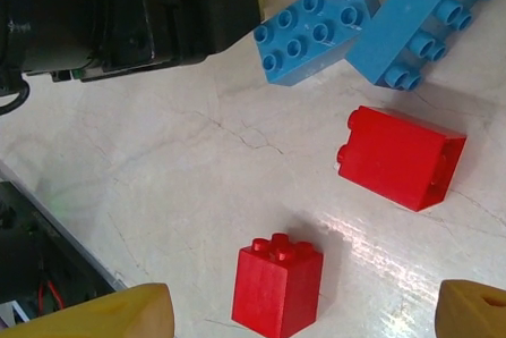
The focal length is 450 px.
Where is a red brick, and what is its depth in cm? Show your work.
Location: (275, 287)
Edges: (235, 282), (319, 293)
Size in the image = √((319 - 235)² + (293 - 282)²) = 85 px
True size ≈ 4.4 cm
Distance from the camera = focal length × true size / size in the image = 450 × 4.4 / 85 = 23.3 cm
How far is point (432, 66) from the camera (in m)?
0.20
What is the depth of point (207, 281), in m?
0.29
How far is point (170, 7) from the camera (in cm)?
18.3
